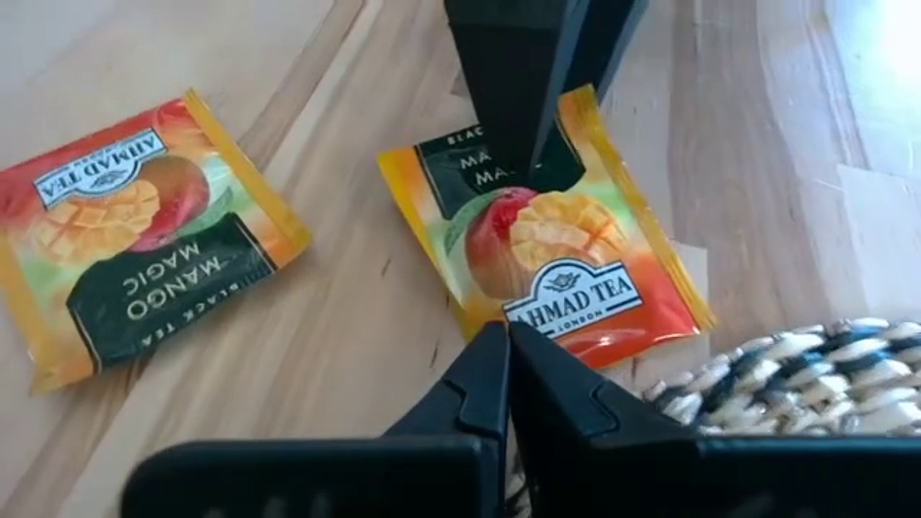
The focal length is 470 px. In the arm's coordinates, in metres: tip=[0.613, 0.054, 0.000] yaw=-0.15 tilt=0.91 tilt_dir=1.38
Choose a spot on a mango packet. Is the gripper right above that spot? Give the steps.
Mango packet: pixel (148, 225)
Going straight down, the gripper lands at: (514, 339)
Offset right in the picture ≈ -0.084 m
Offset up in the picture ≈ 0.020 m
Picture right, in the arm's axes = (cos(yaw), sin(yaw)) = (cos(-0.15), sin(-0.15)) = (0.989, -0.149)
Picture up, in the arm's axes = (-sin(yaw), cos(yaw)) = (0.149, 0.989)
Move = offset right · picture right + offset up · picture up = -0.084 · (0.989, -0.149) + 0.020 · (0.149, 0.989) = (-0.080, 0.032) m
Target = tip + move = (0.613, 0.054) + (-0.080, 0.032) = (0.533, 0.086) m
Length of the move = √((-0.080)² + 0.032²) = 0.086 m
Lined up (within 0.02 m)? 0.086 ≥ 0.02, so no
